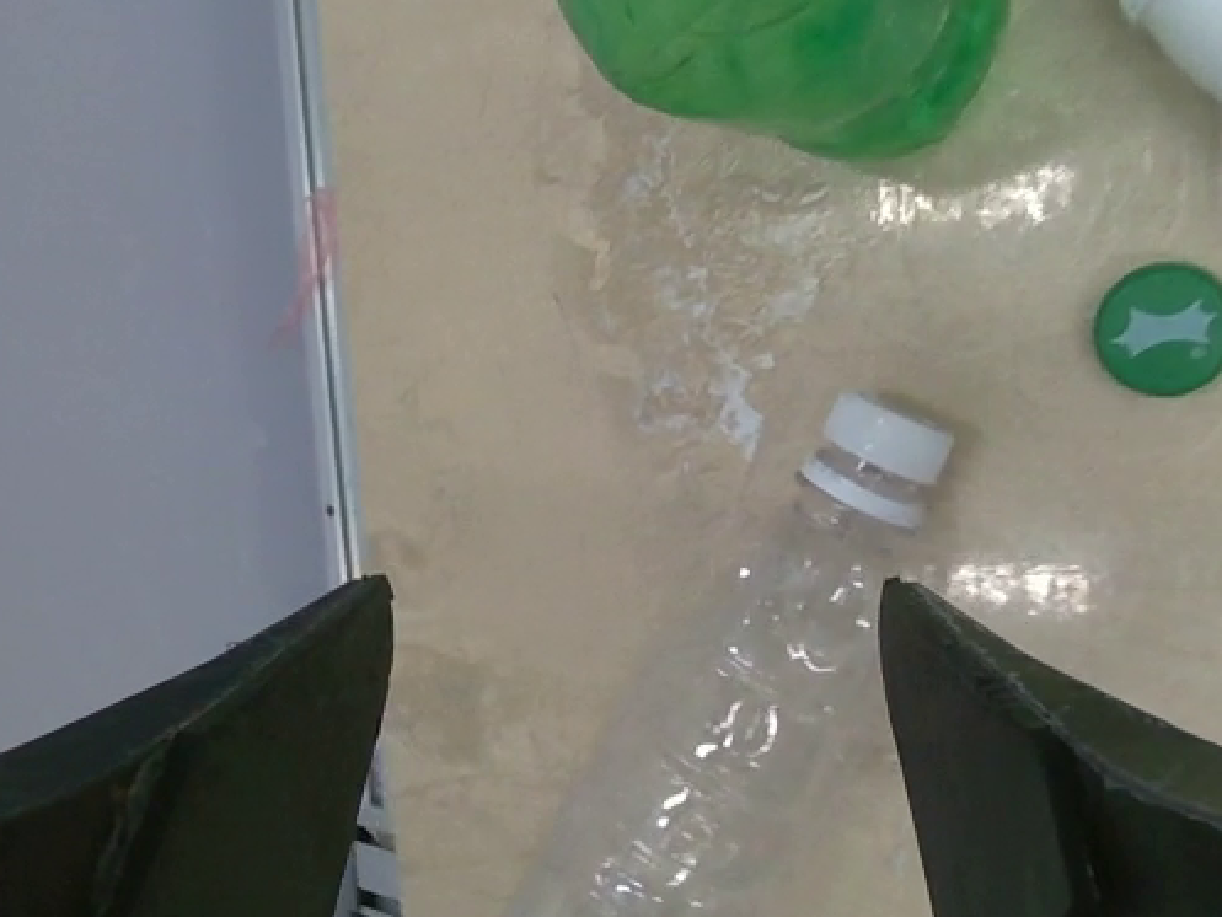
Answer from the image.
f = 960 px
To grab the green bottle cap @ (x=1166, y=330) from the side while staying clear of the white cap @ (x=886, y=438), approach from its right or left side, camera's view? right
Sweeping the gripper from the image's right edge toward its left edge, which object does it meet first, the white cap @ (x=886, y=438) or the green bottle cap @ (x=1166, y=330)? the green bottle cap
